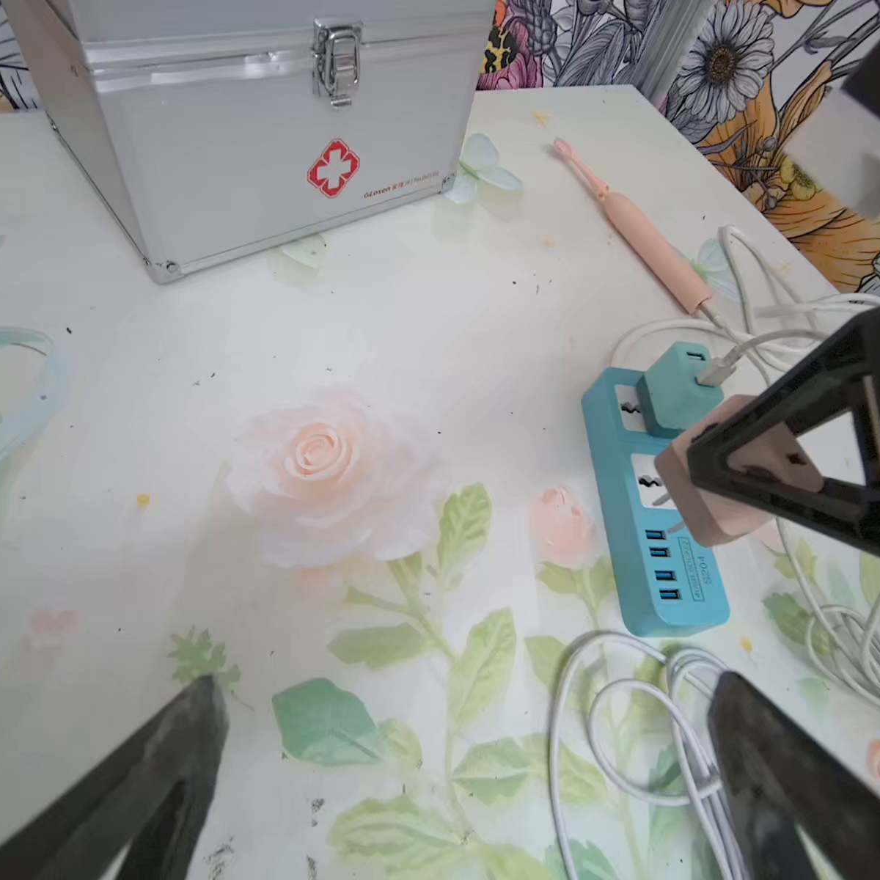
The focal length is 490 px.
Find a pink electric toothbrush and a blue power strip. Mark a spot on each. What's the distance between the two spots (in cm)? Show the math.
Pink electric toothbrush: at (628, 218), depth ~ 47.6 cm
Blue power strip: at (672, 597), depth ~ 27.5 cm
Gap across the image ~ 28.0 cm
Depth gap = 47.6 - 27.5 = 20.1 cm
Straight-line distance = sqrt(gap across the image**2 + depth gap**2) = sqrt(28.0**2 + 20.1**2) = 34.5 cm
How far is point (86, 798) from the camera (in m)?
0.07
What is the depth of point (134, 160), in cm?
25.3
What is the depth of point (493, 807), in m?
0.23
